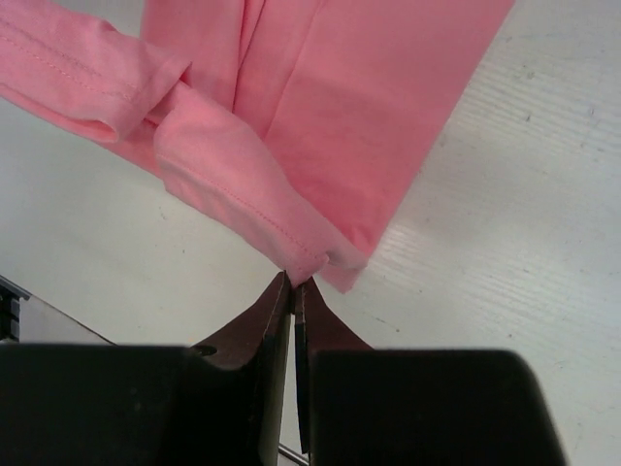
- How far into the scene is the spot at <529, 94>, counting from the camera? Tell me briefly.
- Depth: 20.9 cm.
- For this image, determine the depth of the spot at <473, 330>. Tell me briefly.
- 25.4 cm, roughly.
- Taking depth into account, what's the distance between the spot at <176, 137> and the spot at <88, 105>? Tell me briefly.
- That's roughly 4.0 cm.
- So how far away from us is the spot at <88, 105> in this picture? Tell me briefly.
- Roughly 15.4 cm from the viewpoint.
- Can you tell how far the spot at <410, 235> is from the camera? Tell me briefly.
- The camera is 25.1 cm from the spot at <410, 235>.
